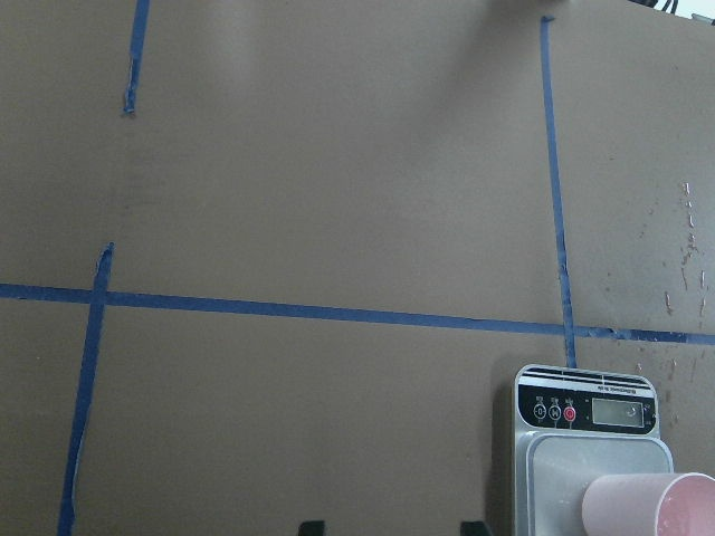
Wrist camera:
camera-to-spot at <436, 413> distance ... 43 cm
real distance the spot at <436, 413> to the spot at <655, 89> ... 46 cm
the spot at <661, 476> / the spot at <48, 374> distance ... 43 cm
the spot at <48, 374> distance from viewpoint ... 35 cm
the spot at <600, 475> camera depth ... 42 cm
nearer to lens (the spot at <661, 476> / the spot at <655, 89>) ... the spot at <661, 476>
